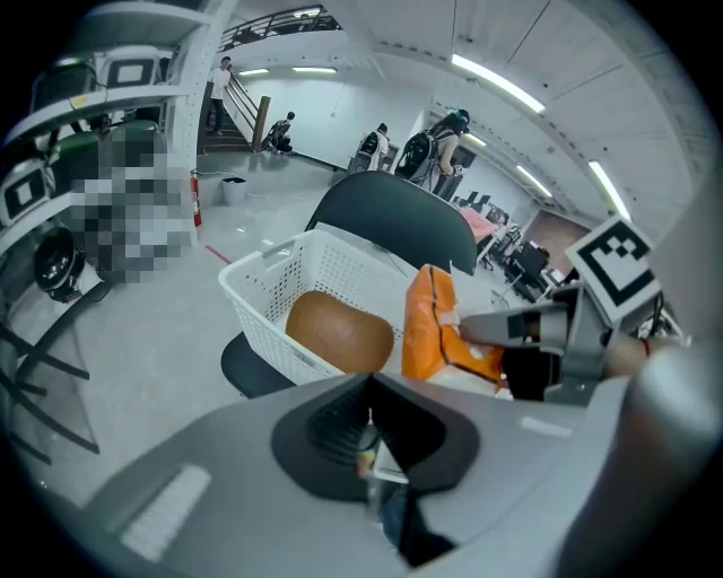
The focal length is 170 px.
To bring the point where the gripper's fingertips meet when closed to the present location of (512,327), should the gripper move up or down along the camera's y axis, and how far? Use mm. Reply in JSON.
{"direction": "up", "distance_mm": 22}

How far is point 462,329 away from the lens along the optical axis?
14.8cm

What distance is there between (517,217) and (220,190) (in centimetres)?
760.1

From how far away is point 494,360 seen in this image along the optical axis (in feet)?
0.442

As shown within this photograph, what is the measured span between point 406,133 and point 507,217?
2736 millimetres

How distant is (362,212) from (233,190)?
1.767m

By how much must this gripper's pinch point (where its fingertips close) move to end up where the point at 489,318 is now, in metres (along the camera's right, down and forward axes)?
(0.099, -0.027, 0.020)

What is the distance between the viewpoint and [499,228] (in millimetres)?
2778

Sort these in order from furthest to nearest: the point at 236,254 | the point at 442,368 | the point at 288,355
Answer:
the point at 236,254 > the point at 288,355 > the point at 442,368

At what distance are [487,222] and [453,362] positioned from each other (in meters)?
2.807

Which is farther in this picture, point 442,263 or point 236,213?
point 236,213

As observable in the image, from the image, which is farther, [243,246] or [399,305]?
[243,246]

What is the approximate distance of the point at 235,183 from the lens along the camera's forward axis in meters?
1.265

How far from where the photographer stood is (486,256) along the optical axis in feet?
10.976

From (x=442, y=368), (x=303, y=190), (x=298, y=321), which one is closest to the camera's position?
(x=442, y=368)

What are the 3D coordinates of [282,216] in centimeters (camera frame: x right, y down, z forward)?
(-89.2, -77.3, 161.8)

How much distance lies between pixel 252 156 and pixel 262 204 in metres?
2.288

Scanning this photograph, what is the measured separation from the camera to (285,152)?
3335mm

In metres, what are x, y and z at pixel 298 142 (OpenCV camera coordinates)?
(-1.730, -3.710, 3.350)

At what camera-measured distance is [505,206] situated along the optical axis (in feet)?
14.593

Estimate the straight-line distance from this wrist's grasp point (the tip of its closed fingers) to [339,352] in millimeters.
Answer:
305

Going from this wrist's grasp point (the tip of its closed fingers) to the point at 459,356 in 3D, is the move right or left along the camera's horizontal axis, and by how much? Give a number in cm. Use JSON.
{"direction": "right", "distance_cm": 7.3}

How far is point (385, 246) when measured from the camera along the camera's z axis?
42.2cm

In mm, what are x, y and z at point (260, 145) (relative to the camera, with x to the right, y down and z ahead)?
(-2304, -3116, 2653)

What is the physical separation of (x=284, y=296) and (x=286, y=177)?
2.969 meters

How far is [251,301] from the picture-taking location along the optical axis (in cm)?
26.9

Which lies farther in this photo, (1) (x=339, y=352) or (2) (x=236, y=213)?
(2) (x=236, y=213)
